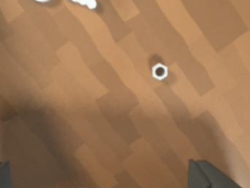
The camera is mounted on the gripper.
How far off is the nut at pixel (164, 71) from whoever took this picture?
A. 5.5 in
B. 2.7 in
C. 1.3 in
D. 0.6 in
A. 5.5 in
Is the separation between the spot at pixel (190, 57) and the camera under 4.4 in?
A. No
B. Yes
A. No
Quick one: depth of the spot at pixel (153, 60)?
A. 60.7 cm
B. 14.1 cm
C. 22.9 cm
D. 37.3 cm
B. 14.1 cm
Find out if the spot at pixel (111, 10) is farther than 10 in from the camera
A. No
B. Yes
A. No
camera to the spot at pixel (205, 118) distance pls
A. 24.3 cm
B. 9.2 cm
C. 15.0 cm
C. 15.0 cm
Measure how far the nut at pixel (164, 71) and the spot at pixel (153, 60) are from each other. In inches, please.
0.4 in
